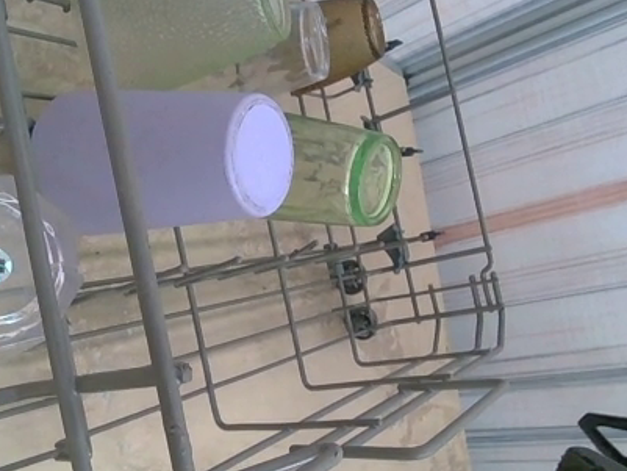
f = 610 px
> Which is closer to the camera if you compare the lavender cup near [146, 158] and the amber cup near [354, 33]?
the lavender cup
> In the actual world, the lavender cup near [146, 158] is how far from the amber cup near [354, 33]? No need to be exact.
266mm
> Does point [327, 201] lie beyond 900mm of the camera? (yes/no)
no
